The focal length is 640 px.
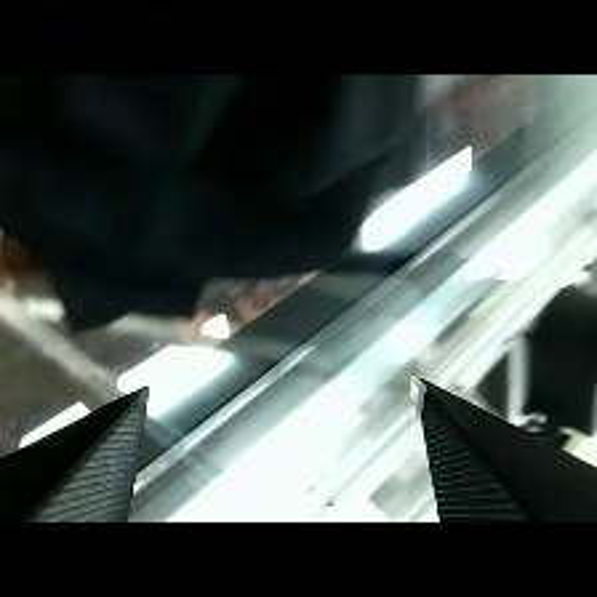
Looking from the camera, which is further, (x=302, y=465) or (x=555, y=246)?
(x=555, y=246)

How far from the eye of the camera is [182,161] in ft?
1.06

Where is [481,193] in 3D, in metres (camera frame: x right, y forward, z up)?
(0.175, 0.552, 0.100)

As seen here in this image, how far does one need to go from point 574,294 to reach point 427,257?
0.21 metres

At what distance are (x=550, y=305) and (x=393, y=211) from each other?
24.7 cm

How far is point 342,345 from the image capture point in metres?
0.46

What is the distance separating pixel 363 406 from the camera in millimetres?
498

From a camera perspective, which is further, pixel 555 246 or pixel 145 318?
pixel 555 246

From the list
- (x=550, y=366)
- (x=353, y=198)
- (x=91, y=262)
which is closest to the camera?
(x=91, y=262)

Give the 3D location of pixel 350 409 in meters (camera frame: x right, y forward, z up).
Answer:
(0.055, 0.486, -0.077)

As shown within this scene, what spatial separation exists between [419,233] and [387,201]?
0.06 m

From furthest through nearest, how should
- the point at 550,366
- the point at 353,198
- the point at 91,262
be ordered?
the point at 550,366 → the point at 353,198 → the point at 91,262

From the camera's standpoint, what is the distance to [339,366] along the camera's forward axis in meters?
0.46

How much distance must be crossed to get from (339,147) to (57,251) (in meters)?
0.20

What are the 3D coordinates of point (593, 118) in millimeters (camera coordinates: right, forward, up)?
(323, 657, 195)

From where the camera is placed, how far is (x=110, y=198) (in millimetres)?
301

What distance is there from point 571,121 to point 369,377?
34.8cm

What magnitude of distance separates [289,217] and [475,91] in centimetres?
20.5

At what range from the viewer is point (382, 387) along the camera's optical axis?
508 mm

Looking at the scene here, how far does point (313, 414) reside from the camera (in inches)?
17.83

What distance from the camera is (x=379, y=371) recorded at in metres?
0.50

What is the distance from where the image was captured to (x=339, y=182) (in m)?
0.42

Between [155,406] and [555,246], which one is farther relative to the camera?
[555,246]
